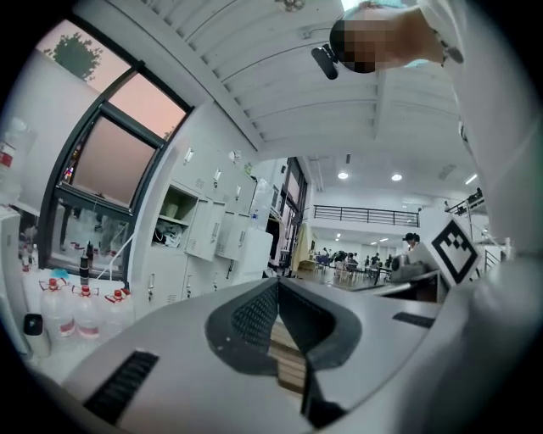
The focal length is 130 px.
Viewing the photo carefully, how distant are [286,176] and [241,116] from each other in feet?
9.16

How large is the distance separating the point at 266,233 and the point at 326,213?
19.715ft

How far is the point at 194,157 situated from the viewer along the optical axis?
816 millimetres

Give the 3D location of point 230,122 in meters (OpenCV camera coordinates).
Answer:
(-0.613, -1.349, 1.556)

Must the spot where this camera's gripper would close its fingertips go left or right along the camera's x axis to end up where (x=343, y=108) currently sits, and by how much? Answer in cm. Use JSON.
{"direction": "right", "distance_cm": 88.5}

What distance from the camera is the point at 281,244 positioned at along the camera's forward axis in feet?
8.47

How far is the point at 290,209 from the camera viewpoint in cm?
493.1

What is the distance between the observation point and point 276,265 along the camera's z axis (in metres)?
2.53

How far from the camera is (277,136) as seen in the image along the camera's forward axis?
77.83 inches

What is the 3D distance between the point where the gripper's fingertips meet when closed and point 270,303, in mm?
28

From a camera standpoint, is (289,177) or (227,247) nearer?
(227,247)

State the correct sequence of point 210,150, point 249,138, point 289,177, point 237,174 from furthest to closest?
point 289,177
point 249,138
point 237,174
point 210,150

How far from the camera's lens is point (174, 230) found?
0.88 m

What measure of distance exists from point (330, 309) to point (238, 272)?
137.3 centimetres

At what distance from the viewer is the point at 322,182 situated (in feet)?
21.81

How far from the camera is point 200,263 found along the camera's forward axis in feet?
3.05

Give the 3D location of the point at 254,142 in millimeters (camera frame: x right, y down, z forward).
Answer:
(-309, -1259, 2018)

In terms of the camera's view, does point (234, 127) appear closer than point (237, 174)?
No

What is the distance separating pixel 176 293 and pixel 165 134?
65.12 inches

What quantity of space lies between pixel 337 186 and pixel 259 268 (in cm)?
678.0

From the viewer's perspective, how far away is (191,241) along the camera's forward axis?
82.8 cm

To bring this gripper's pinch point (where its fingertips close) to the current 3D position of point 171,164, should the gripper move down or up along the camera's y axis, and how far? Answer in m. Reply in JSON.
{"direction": "up", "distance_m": 0.408}

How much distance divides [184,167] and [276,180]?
7.734 ft

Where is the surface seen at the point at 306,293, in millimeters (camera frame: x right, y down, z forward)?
(23, 53, 78)

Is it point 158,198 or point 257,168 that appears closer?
point 158,198

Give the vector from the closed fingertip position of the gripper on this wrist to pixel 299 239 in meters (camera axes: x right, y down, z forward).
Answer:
(0.469, 0.380, 2.175)

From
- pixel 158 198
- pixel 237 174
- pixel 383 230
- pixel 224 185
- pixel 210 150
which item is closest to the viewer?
pixel 158 198
